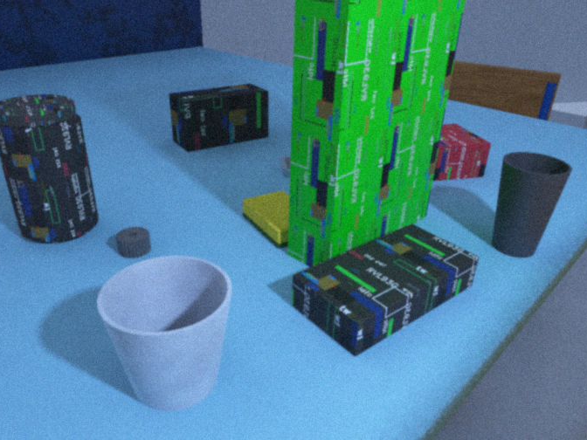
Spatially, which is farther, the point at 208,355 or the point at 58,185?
the point at 58,185

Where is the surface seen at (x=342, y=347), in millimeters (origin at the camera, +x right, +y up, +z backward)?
(42, -110, -419)

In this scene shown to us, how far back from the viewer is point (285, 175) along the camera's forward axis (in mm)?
736

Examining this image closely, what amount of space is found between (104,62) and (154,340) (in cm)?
136.6

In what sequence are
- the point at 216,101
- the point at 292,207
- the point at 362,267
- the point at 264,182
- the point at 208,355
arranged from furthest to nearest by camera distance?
the point at 216,101 > the point at 264,182 > the point at 292,207 > the point at 362,267 > the point at 208,355

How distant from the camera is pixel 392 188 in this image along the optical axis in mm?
544

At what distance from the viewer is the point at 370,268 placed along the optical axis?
0.462m

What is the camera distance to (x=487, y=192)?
71.2cm

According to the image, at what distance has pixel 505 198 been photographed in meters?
0.536

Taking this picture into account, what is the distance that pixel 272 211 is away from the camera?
584mm

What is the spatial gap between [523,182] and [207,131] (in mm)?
508

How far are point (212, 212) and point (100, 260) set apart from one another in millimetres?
158

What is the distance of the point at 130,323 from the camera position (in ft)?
1.222

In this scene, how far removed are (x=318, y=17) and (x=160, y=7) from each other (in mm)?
1374

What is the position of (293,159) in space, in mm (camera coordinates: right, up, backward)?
(0, 61, -488)

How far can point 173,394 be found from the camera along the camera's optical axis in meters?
0.343

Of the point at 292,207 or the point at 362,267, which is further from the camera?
the point at 292,207
